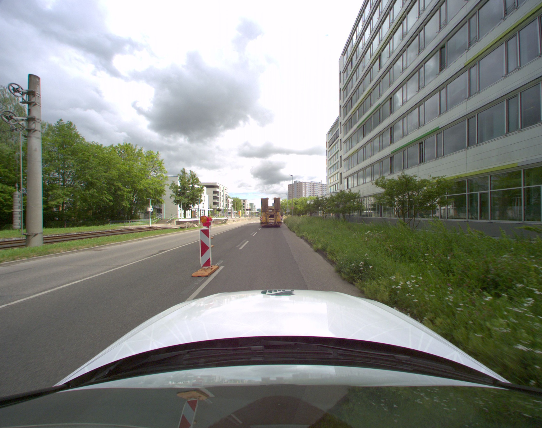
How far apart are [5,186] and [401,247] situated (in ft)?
133

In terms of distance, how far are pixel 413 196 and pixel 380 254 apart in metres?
6.08

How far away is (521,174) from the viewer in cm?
1068

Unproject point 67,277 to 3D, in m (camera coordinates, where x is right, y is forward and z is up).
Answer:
(-5.46, 5.34, -1.67)

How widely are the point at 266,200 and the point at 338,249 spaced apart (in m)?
17.9

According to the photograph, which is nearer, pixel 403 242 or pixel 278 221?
pixel 403 242

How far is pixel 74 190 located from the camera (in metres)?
29.5

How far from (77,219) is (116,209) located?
5755mm

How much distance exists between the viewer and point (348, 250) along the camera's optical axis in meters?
5.17

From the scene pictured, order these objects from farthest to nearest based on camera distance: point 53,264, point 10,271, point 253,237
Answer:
point 253,237 → point 53,264 → point 10,271

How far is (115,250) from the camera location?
9698 millimetres

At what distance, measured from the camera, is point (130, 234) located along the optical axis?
66.4 ft

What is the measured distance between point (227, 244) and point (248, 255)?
3.39m

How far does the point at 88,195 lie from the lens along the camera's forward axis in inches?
1175

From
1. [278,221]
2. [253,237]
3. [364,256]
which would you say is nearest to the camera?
[364,256]

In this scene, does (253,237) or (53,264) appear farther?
(253,237)

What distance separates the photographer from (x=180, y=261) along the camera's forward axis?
6.79 meters

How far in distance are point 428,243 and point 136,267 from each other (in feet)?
26.3

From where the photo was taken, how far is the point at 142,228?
28.8 metres

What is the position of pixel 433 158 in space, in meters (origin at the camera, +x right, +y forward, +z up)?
(12.76, 16.32, 4.33)

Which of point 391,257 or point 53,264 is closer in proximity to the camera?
point 391,257

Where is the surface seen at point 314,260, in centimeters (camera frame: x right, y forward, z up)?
(128, 659, -154)

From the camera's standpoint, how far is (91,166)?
103 ft
